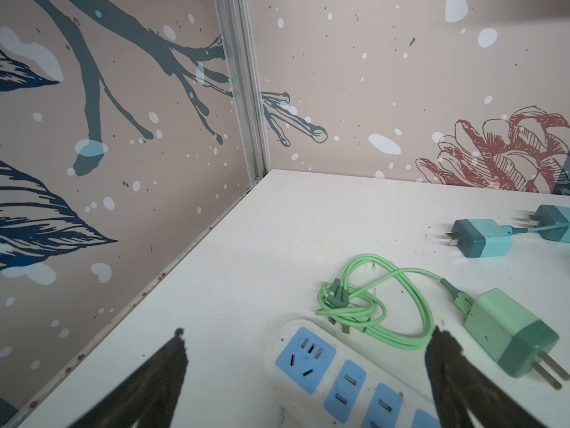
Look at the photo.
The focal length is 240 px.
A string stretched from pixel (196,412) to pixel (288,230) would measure 0.21 m.
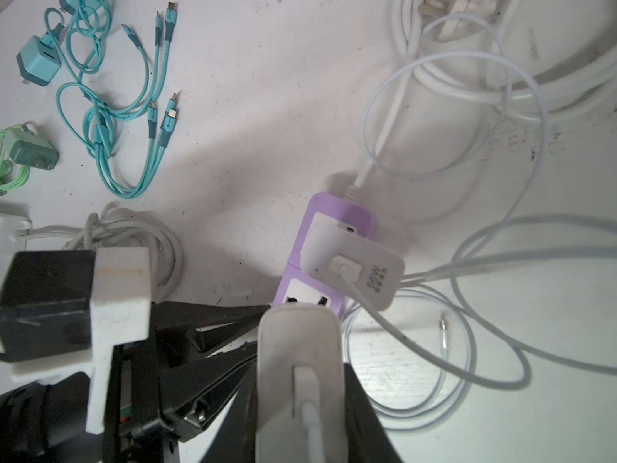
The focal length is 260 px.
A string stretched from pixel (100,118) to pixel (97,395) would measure 0.31 m.
